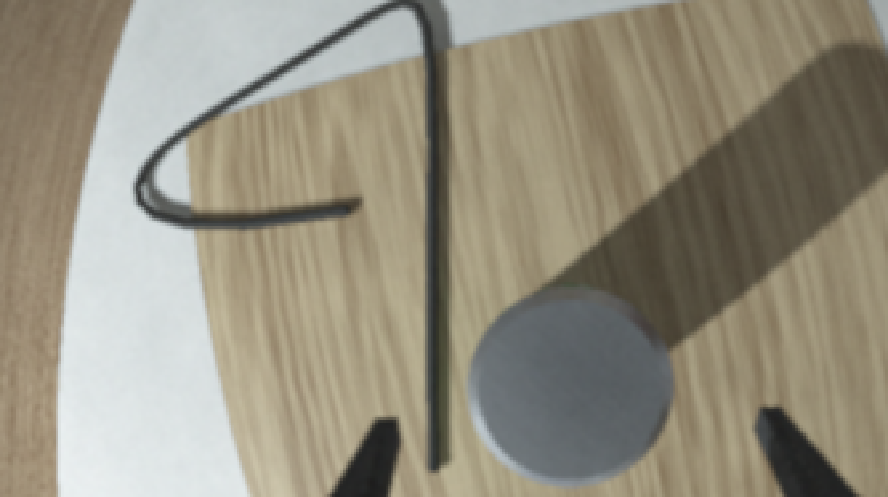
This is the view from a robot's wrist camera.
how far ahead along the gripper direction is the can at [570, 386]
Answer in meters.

The can at [570, 386]: 0.069m.

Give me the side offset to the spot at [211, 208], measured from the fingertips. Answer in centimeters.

19.6cm left or so.

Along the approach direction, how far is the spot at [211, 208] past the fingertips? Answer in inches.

8.8in more.

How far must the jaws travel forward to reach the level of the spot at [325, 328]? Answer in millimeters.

186mm more.

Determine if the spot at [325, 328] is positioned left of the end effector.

yes

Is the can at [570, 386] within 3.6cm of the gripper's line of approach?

no

